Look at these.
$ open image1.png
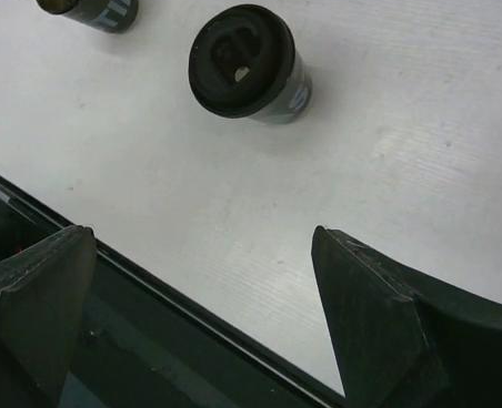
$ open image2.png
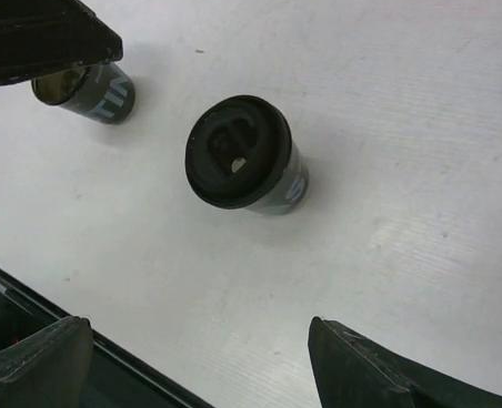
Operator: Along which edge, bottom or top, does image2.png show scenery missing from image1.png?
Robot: top
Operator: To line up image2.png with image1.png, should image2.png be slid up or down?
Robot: up
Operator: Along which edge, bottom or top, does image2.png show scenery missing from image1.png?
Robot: top
